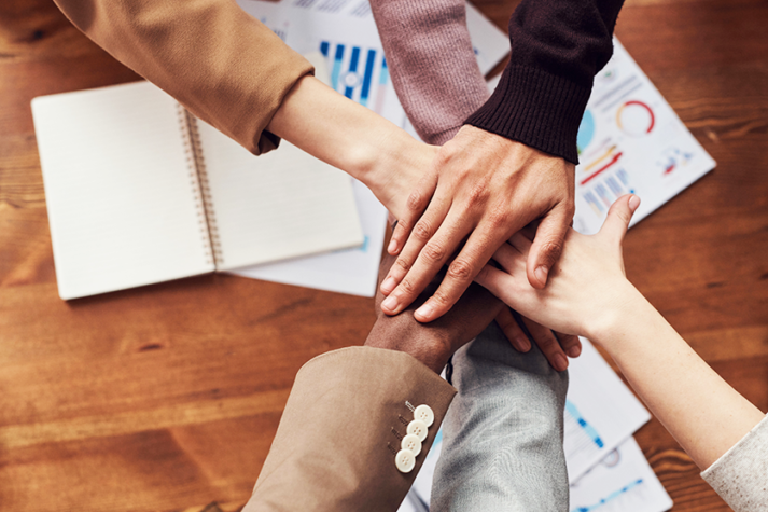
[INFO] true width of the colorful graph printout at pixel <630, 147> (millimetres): 181
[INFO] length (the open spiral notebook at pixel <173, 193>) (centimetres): 31
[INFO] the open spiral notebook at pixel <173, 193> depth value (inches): 31
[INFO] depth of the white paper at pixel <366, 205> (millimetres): 817
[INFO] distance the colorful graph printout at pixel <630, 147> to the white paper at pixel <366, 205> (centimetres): 27
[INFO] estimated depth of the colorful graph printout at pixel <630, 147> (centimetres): 83
